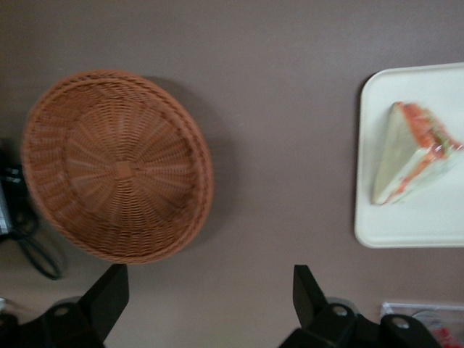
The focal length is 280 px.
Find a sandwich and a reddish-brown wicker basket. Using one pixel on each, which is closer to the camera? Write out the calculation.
Sandwich: at (413, 156), depth ≈ 33.5 cm
Reddish-brown wicker basket: at (117, 166), depth ≈ 45.1 cm
Depths: 33.5 < 45.1
Closer: sandwich
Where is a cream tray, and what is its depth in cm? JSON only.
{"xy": [406, 228], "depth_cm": 43.8}
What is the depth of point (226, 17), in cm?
38.4
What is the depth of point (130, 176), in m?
0.454
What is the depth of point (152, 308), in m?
0.545
